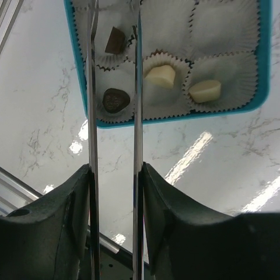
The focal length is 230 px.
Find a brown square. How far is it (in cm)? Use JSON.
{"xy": [115, 40], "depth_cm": 24.6}
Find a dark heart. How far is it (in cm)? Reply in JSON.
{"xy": [116, 99], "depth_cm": 27.5}
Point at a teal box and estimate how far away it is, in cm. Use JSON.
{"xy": [263, 87], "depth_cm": 22.4}
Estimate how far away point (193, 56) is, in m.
0.24
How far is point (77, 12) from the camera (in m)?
0.24
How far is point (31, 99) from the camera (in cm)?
31.0
